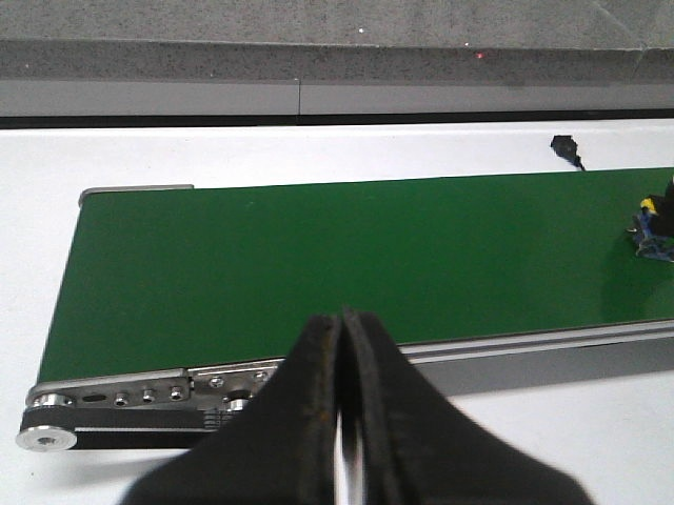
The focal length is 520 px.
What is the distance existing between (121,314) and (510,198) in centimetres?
29.3

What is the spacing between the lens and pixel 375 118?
1.958ft

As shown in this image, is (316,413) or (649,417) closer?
(316,413)

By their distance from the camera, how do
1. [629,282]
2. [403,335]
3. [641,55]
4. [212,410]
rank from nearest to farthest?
[212,410], [403,335], [629,282], [641,55]

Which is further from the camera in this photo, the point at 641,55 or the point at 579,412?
the point at 641,55

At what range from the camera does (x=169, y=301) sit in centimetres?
31.6

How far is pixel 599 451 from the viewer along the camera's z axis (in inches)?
13.57

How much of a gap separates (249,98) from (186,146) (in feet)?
0.275

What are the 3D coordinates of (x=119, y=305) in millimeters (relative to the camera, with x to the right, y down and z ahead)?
(-131, 46, 311)

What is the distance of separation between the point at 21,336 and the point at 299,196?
0.721ft

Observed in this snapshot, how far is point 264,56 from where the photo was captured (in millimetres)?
511

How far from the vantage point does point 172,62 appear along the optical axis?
0.504 m

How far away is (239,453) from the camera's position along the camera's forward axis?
6.1 centimetres

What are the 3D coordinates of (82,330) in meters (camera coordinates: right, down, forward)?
(-0.145, 0.058, 0.297)

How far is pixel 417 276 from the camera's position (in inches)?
13.62

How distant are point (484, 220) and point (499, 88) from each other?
26.5 cm

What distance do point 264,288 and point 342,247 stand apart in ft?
0.209

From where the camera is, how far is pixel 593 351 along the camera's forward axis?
15.80 inches

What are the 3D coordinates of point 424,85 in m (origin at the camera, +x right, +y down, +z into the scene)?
(0.096, -0.159, 0.573)

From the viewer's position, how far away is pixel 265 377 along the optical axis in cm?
29.6

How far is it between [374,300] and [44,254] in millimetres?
275

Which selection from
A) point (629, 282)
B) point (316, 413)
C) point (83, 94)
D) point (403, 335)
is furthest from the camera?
point (83, 94)
